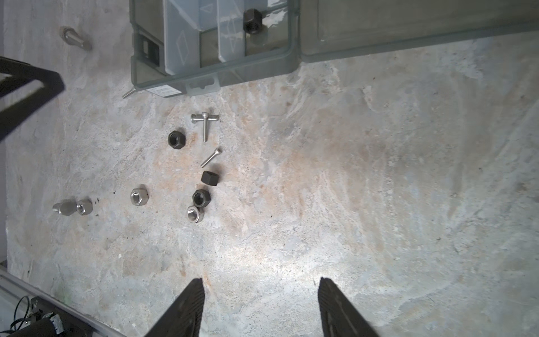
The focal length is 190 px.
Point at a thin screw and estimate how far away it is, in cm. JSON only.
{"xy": [217, 151], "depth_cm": 24.3}
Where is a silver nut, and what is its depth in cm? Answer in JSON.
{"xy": [139, 193], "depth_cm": 29.0}
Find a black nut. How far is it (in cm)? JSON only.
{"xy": [210, 178], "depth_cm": 23.4}
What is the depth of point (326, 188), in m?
0.204
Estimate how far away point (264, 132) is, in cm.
22.7
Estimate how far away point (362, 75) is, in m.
0.187
